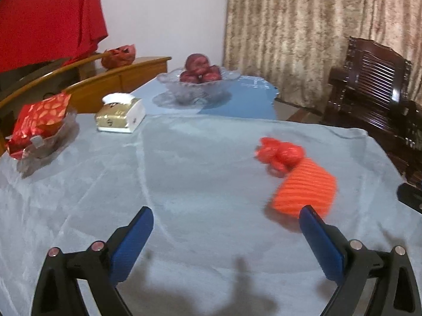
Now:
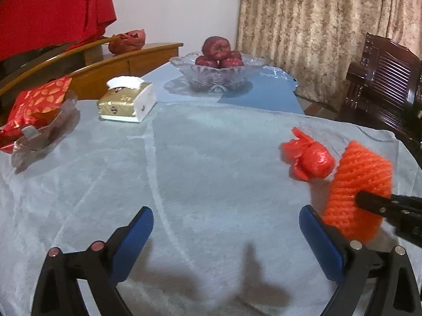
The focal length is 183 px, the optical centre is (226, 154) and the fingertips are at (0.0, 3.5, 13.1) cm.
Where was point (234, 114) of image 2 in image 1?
[210, 123]
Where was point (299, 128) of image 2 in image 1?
[265, 131]
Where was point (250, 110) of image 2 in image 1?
[224, 119]
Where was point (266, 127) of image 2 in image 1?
[237, 132]
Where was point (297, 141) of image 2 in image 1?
[262, 143]
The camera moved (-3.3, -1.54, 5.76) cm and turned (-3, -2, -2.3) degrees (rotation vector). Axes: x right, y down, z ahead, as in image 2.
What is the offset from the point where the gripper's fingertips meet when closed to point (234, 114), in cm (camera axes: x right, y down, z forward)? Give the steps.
Same point in image 1: (210, 123)
Lens distortion: too large to triangulate
Depth by eye ≈ 34.1 cm
Right of the camera ≈ 1.6 cm
Down from the camera ≈ -7.7 cm
From the fingertips = (right, down, depth) - fingertips = (1.6, -7.7, 34.1) - (0.0, 3.5, 13.1) = (1.6, -11.2, 21.0) cm
Between the fingers? no
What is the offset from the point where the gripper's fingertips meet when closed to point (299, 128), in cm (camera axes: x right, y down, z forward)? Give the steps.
Same point in image 1: (265, 131)
Lens distortion: too large to triangulate
Depth by eye ≈ 30.9 cm
Right of the camera ≈ 13.3 cm
Down from the camera ≈ -4.9 cm
From the fingertips = (right, down, depth) - fingertips = (13.3, -4.9, 30.9) - (0.0, 3.5, 13.1) = (13.3, -8.4, 17.8) cm
Between the fingers? no
